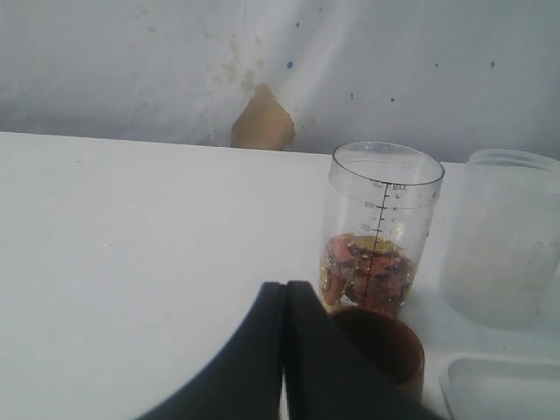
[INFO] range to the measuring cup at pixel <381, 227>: 31.3 cm
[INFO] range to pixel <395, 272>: 33.8 cm
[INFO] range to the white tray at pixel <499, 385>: 33.7 cm
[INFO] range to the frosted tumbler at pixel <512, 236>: 35.7 cm
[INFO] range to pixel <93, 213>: 51.9 cm
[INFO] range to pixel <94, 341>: 34.6 cm
